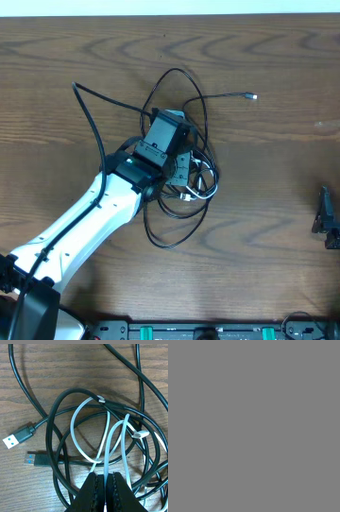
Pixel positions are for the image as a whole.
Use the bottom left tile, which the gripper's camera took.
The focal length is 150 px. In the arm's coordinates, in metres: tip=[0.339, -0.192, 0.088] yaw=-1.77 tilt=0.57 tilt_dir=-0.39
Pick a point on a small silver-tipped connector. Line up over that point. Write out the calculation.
Small silver-tipped connector: at (141, 434)
Going straight down, the gripper lands at: (95, 463)
Error right in the picture ~ 0.051 m
Error up in the picture ~ 0.035 m
Picture right, in the arm's axes = (cos(yaw), sin(yaw)) = (cos(-1.77), sin(-1.77)) = (-0.198, -0.980)
Picture up, in the arm's axes = (-sin(yaw), cos(yaw)) = (0.980, -0.198)
Move = error right * picture right + error up * picture up = 0.051 * (-0.198, -0.980) + 0.035 * (0.980, -0.198) = (0.024, -0.057) m
New position = tip + move = (0.339, -0.192) + (0.024, -0.057) = (0.363, -0.249) m
Distance to move = sqrt(0.024**2 + (-0.057)**2) = 0.062 m
Lined up already (within 0.02 m)? 0.062 >= 0.02, so no
